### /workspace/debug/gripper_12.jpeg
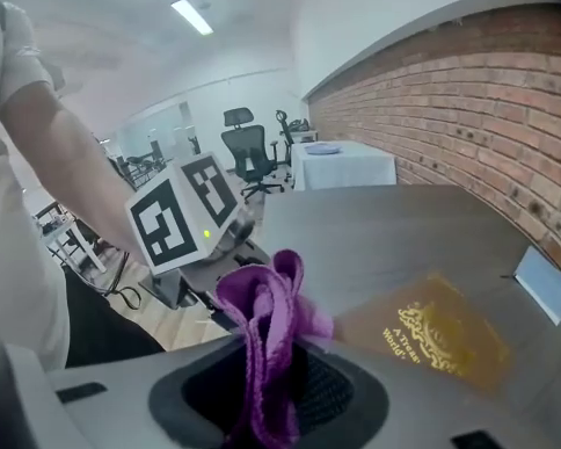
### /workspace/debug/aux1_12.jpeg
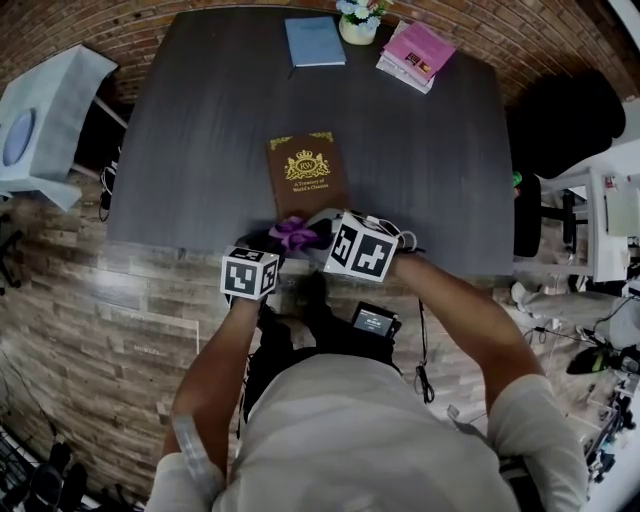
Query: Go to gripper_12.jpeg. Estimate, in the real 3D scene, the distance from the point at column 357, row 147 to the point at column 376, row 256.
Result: Roughly 1207 mm.
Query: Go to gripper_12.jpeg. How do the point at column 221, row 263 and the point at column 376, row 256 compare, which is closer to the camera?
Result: The point at column 221, row 263.
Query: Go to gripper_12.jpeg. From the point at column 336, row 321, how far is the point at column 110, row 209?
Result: Roughly 264 mm.
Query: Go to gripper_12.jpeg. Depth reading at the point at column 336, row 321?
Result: Roughly 159 mm.
